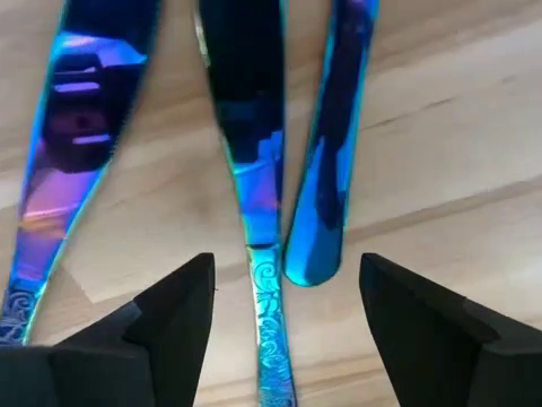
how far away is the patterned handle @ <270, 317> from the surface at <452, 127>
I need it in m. It's about 0.090 m.
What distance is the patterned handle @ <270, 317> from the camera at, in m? The camera is 0.140 m from the patterned handle @ <270, 317>.
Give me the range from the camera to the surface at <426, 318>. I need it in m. Depth: 0.073 m.
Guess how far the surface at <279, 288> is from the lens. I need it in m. About 0.133 m.
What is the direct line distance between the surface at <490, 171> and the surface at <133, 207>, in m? Somewhere around 0.113 m.
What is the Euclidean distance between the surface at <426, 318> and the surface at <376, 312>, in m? I get 0.023 m.
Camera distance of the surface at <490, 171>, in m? Depth: 0.120 m.
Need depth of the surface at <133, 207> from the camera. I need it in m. It's 0.109 m away.
